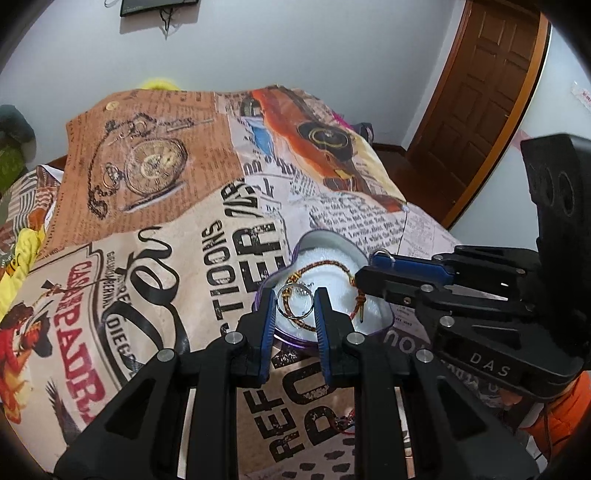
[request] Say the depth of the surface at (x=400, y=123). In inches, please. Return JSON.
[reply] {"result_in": 68.7}
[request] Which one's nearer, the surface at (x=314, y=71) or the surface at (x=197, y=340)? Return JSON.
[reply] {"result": "surface at (x=197, y=340)"}
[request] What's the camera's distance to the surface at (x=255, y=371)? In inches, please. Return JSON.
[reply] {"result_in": 2.6}
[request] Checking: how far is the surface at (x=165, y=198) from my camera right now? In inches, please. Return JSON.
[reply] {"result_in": 12.8}
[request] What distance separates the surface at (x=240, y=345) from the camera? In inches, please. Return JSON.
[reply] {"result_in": 2.9}
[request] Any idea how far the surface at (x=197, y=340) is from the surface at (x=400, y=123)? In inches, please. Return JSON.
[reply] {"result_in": 87.4}
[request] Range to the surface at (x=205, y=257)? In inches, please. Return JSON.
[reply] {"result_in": 7.1}
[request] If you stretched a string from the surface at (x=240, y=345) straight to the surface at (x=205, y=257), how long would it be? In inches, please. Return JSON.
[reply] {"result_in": 4.9}
